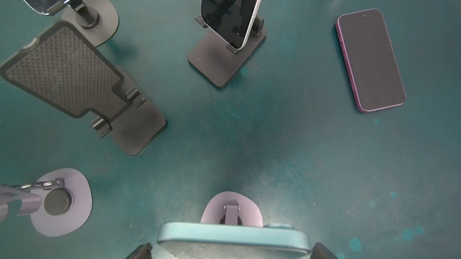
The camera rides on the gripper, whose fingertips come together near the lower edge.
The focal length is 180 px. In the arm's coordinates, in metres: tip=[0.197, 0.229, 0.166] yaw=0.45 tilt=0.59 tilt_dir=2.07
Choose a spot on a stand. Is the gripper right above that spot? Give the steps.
Stand: at (216, 60)
Spot straight below the gripper: (233, 207)
Offset right in the picture ≈ -0.024 m
Offset up in the picture ≈ 0.199 m
Picture right, in the arm's axes = (cos(yaw), sin(yaw)) = (cos(0.45), sin(0.45)) = (0.900, 0.435)
Picture up, in the arm's axes = (-sin(yaw), cos(yaw)) = (-0.435, 0.900)
Move = offset right · picture right + offset up · picture up = -0.024 · (0.900, 0.435) + 0.199 · (-0.435, 0.900) = (-0.108, 0.169) m
Goal = tip + move = (0.197, 0.229) + (-0.108, 0.169) = (0.089, 0.398) m
Distance to move = √((-0.108)² + 0.169²) = 0.201 m
Lined up (within 0.02 m)? 0.201 ≥ 0.02, so no
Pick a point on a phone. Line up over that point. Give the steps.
Phone: at (363, 36)
Spot straight below the gripper: (233, 207)
Offset right in the picture ≈ 0.200 m
Offset up in the picture ≈ 0.235 m
Picture right, in the arm's axes = (cos(yaw), sin(yaw)) = (cos(0.45), sin(0.45)) = (0.900, 0.435)
Picture up, in the arm's axes = (-sin(yaw), cos(yaw)) = (-0.435, 0.900)
Move = offset right · picture right + offset up · picture up = 0.200 · (0.900, 0.435) + 0.235 · (-0.435, 0.900) = (0.078, 0.298) m
Goal = tip + move = (0.197, 0.229) + (0.078, 0.298) = (0.275, 0.527) m
Distance to move = √(0.078² + 0.298²) = 0.308 m
Lined up before the move (within 0.02 m)? 0.308 ≥ 0.02, so no
